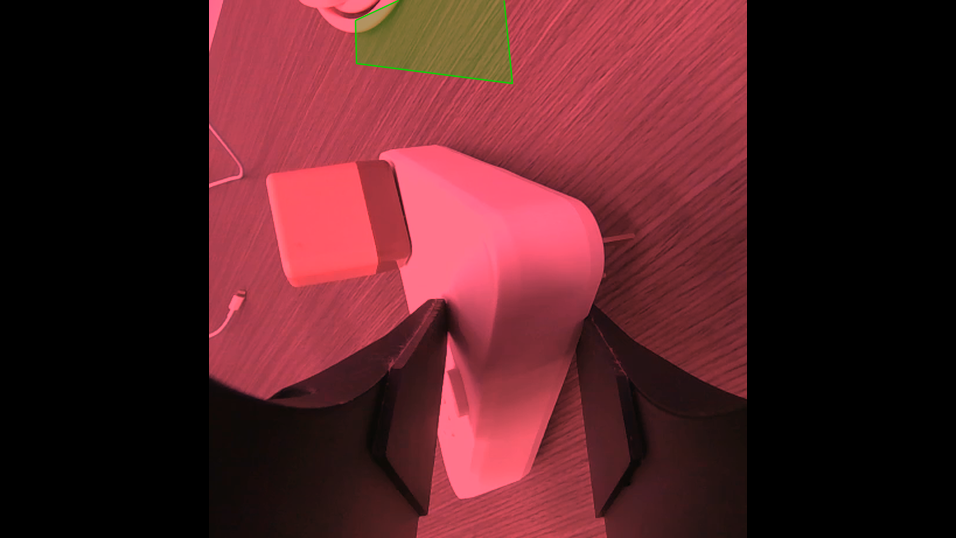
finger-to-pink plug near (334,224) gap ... 74 mm
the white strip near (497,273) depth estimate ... 108 mm
